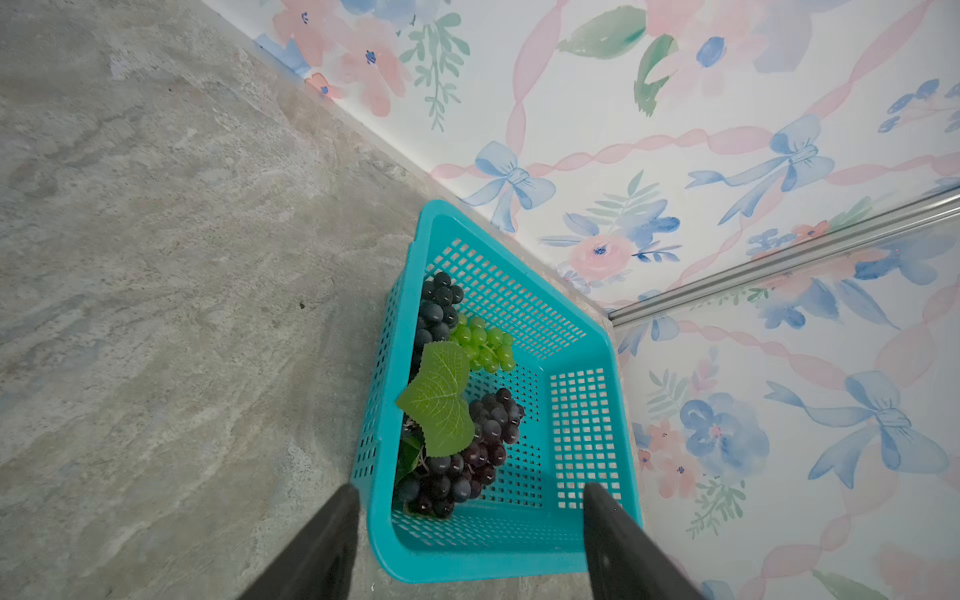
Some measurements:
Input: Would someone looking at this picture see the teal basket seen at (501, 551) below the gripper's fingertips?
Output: Yes.
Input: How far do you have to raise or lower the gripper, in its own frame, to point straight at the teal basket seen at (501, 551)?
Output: The TCP, moving up or down in the tool frame to center on the teal basket seen at (501, 551), needs to go 15.7 centimeters down.
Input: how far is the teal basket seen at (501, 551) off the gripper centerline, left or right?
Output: 2.0 centimeters to the right to line up with the teal basket seen at (501, 551).
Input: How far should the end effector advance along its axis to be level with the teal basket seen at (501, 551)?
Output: Around 7.3 centimeters to go.
